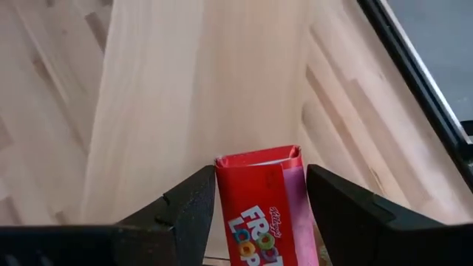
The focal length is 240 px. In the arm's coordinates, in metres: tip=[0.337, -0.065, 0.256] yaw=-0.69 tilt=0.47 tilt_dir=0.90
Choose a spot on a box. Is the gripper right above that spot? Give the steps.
Box: pixel (262, 196)
Going straight down, the gripper lands at: (263, 174)
Offset right in the image ~ -0.001 m
Offset up in the image ~ -0.008 m
Image right, in the arm's axes = (cos(yaw), sin(yaw)) = (cos(-0.69), sin(-0.69)) = (0.771, -0.637)
Image up, in the arm's axes = (-sin(yaw), cos(yaw)) = (0.637, 0.771)
Move = offset right * image right + offset up * image up = -0.001 * (0.771, -0.637) + (-0.008) * (0.637, 0.771) = (-0.006, -0.006) m
New position = tip + move = (0.337, -0.065) + (-0.006, -0.006) = (0.331, -0.071) m
Distance to move = sqrt((-0.006)**2 + (-0.006)**2) = 0.008 m
Lined up (within 0.02 m)? 0.008 < 0.02, so yes
